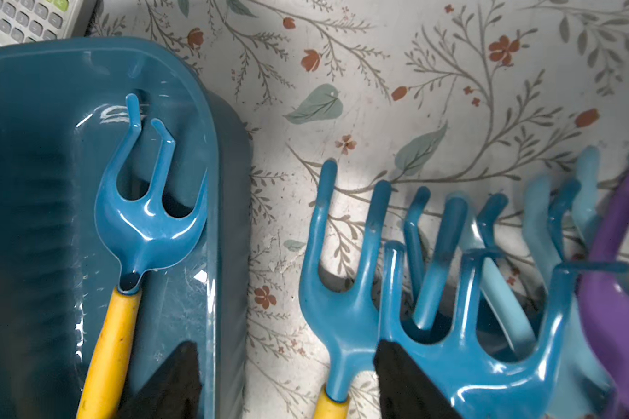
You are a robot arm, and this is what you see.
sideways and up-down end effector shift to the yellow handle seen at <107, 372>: left 12.3 cm; down 10.9 cm
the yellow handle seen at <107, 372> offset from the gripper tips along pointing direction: 6.7 cm
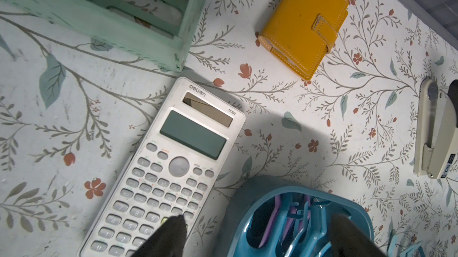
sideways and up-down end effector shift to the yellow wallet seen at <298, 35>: right 4.8 cm; up 6.6 cm
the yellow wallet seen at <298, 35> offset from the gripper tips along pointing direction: 16.5 cm
